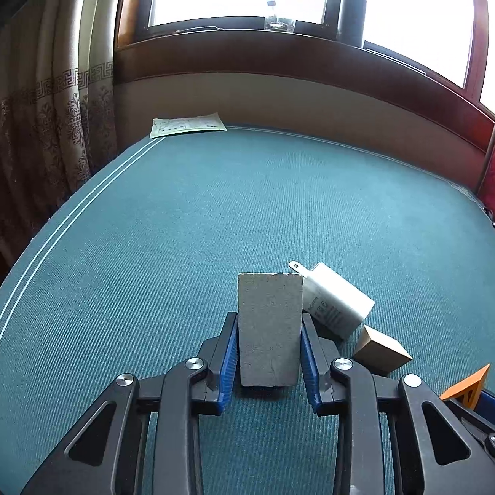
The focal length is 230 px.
> If you scanned the image starting at its right edge, which would you reach last, the grey wedge block located at (269, 327) or the tan wedge block located at (380, 352)?
The grey wedge block
> If the wrist turned the camera toward the tan wedge block located at (380, 352), would it be turning right or left?
Right
> Reading the photo left to right like a line of English text, do you come to the white charger plug located at (337, 300) after or before the photo's centre?
After
> To push the white charger plug located at (337, 300) off the nearer of the photo's left and right edges, which side of it do I poke, right or left?
Left
